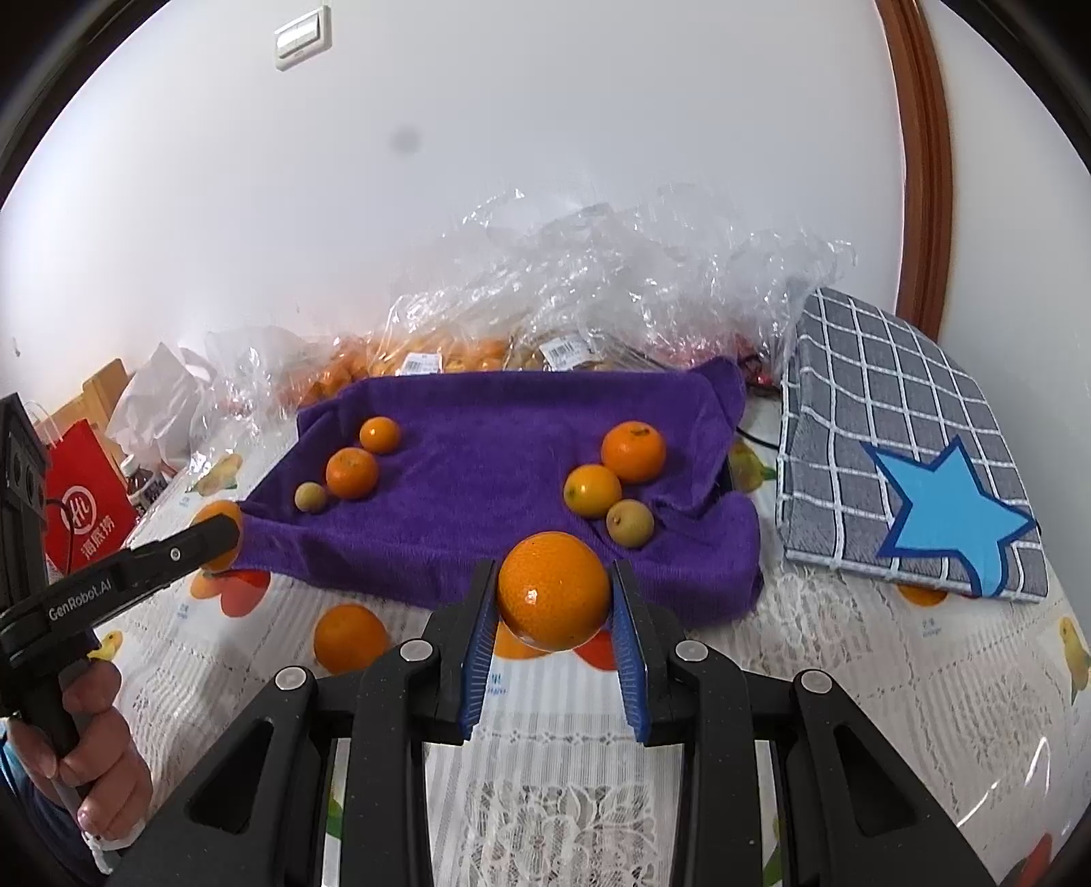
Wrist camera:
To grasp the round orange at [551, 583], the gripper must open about 1.2 inches.
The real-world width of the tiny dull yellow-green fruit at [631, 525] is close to 1.1 inches.
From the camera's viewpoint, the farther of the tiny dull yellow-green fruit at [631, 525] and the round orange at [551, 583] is the tiny dull yellow-green fruit.
